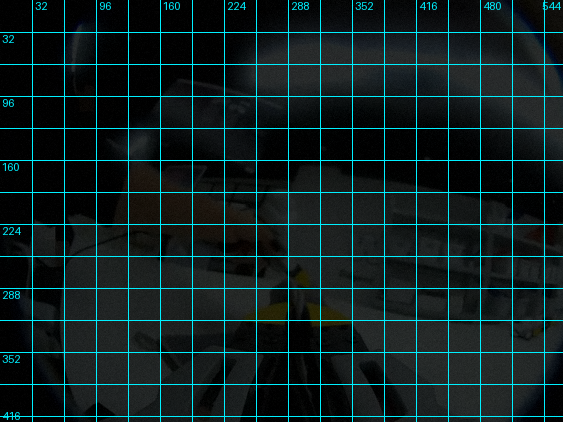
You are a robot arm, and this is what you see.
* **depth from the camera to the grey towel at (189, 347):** 0.17 m
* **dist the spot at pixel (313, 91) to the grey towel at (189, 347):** 2.61 m
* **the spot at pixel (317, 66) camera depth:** 1.33 m
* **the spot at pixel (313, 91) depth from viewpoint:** 2.00 m
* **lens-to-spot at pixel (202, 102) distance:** 0.64 m
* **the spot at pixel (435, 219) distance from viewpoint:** 1.77 m
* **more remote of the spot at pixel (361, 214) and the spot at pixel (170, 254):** The spot at pixel (361, 214)
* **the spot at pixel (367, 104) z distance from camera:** 1.90 m
